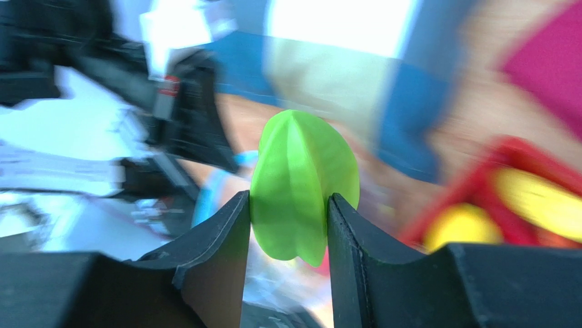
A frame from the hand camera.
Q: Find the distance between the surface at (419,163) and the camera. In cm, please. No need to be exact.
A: The depth is 42 cm.
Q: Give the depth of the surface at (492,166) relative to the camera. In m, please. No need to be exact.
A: It's 0.35 m away.
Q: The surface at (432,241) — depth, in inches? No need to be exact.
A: Roughly 15 in.
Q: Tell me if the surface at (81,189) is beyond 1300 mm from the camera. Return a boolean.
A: false
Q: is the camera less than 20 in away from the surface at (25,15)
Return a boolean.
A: true
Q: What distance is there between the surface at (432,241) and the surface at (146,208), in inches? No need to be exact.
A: My estimate is 26 in.
